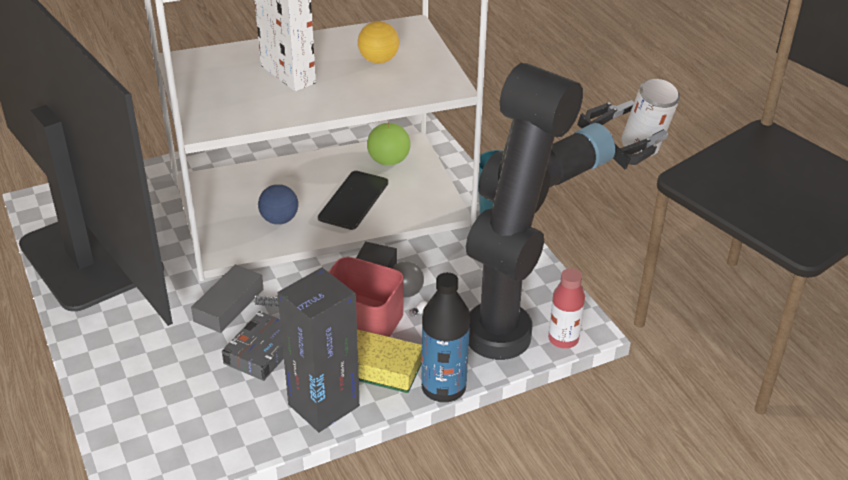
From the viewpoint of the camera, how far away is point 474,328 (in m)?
1.646

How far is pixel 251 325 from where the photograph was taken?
1.654 metres

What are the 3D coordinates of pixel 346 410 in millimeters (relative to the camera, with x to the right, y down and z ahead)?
(-108, 236, 1553)

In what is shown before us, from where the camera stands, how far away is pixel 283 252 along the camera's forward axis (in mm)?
1805

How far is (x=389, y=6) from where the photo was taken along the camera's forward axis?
4.182 meters

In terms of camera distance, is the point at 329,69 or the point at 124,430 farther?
the point at 329,69

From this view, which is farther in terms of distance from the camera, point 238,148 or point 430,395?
point 238,148

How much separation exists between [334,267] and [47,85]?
1.608ft

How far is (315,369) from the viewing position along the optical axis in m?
1.455

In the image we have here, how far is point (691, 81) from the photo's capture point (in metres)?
3.796

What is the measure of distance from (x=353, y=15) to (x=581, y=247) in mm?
1494

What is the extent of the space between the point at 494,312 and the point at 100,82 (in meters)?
0.626

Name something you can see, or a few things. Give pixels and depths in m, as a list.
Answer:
- phone [353,200]: 1.899 m
- ball [378,42]: 1.747 m

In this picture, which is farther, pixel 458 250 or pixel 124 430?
pixel 458 250

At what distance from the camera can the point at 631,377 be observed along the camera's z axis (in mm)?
2733

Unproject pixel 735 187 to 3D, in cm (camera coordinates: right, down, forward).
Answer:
(71.4, -12.0, 256.6)

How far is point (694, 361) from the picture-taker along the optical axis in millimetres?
2777

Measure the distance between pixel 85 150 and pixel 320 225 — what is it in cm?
43.1
